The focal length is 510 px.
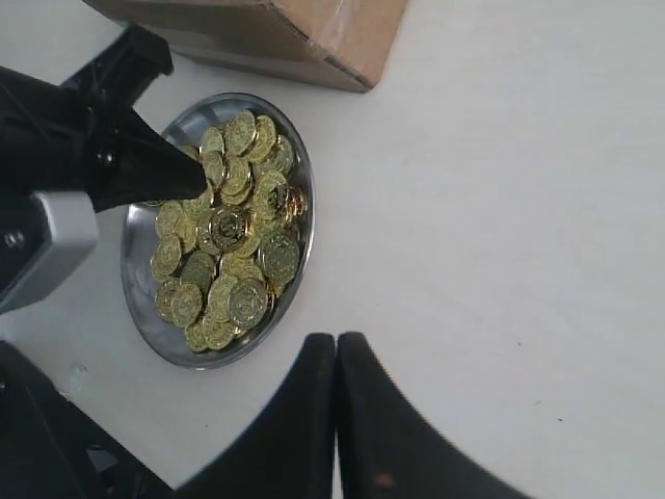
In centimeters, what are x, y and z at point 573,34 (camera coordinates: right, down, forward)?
(12.7, -10.2, 27.1)

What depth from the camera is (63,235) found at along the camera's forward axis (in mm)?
199

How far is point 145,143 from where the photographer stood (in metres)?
0.260

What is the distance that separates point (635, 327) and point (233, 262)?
0.799 feet

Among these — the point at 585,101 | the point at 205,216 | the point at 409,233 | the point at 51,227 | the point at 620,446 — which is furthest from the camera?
the point at 205,216

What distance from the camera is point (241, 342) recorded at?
0.345 m

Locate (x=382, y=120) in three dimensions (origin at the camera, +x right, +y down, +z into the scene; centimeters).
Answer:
(3.3, -7.0, 32.9)

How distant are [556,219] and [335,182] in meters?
0.141

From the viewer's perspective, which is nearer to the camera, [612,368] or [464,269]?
[612,368]

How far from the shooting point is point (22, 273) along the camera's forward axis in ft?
0.658

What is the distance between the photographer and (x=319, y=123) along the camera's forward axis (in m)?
0.359

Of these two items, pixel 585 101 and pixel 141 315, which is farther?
pixel 141 315

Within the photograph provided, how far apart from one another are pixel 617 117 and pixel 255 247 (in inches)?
9.01

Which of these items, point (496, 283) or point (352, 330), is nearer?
point (496, 283)

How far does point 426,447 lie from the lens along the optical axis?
0.236 ft

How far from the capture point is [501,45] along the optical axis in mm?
292

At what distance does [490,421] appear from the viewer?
10.26 inches

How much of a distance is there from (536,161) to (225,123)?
235 millimetres

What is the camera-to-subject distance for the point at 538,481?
244 millimetres

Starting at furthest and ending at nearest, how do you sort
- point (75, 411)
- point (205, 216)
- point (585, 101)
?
point (75, 411), point (205, 216), point (585, 101)

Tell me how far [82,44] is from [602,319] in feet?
1.906

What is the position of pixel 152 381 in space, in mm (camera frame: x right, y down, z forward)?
(-144, 122, 414)

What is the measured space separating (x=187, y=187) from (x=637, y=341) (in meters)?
0.236
